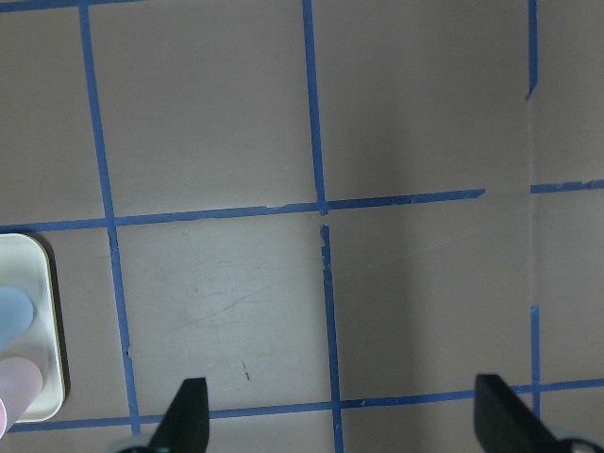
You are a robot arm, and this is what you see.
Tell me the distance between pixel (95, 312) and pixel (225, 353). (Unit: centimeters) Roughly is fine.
16 centimeters.
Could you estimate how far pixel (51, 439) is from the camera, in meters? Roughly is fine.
0.52 meters.
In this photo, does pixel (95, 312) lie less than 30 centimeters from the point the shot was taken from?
No.
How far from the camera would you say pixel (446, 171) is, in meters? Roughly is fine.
0.49 meters.
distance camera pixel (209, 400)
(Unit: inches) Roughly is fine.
20 inches.
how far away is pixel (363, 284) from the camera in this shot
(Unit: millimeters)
506 millimeters.
